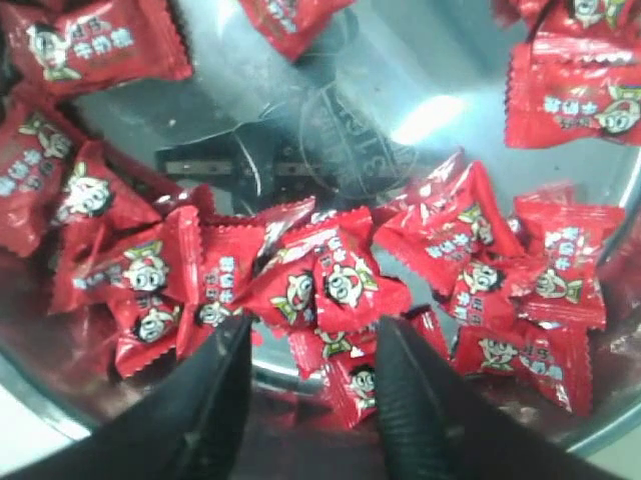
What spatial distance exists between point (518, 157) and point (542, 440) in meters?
0.10

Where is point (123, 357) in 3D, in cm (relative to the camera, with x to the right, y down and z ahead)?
(-5.8, 4.1, 14.8)

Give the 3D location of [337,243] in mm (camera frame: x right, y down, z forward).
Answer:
(5, 7, 141)

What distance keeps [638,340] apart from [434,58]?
0.350ft

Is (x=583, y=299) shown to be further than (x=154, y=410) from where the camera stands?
Yes

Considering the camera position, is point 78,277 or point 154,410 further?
point 78,277

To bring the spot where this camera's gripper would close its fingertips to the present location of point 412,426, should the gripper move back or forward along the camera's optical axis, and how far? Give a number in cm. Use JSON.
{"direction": "back", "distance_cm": 3.4}

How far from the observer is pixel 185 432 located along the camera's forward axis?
0.226ft

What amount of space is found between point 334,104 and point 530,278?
7.8 cm

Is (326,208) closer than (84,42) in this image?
No

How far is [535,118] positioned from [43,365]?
155 millimetres

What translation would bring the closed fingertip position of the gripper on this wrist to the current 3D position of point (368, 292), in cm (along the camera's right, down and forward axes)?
(1.4, -1.1, 1.9)

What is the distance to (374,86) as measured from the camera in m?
0.15

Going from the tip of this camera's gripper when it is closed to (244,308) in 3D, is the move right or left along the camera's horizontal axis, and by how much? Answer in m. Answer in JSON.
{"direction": "left", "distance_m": 0.021}

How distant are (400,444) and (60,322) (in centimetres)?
10.5

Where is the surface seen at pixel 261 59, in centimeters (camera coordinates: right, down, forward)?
(-1.7, -4.7, 14.4)

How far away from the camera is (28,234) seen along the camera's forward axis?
13.0cm

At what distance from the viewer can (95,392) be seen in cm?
14.6

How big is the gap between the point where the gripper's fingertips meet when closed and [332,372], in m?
0.04

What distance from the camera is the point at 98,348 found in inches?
5.99

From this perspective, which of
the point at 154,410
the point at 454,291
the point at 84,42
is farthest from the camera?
the point at 454,291

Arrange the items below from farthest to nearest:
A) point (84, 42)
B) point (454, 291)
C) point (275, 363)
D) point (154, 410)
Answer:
point (275, 363) → point (454, 291) → point (84, 42) → point (154, 410)

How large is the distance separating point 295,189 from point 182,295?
0.05 metres

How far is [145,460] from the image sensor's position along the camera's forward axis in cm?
6.1

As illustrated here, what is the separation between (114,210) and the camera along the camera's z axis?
0.14 meters

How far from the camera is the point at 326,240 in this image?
142 mm

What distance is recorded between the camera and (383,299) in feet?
0.46
